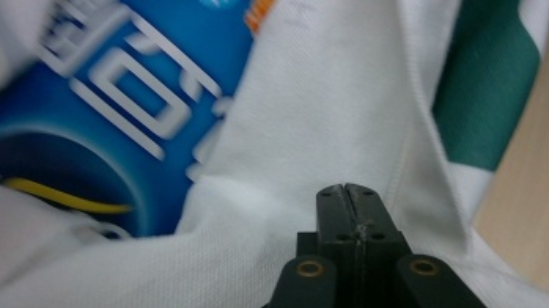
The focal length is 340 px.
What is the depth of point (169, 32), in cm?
12.1
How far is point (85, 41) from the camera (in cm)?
12.2
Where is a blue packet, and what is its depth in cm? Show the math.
Pixel: (101, 121)
Edges: (39, 55), (211, 130)
Apparent size = sqrt((211 - 39)**2 + (130 - 55)**2) = 188 px
Physical size ~ 6.6 cm
Depth = focal length * physical size / apparent size = 340 * 6.6 / 188 = 11.9 cm
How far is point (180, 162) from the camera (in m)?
0.130
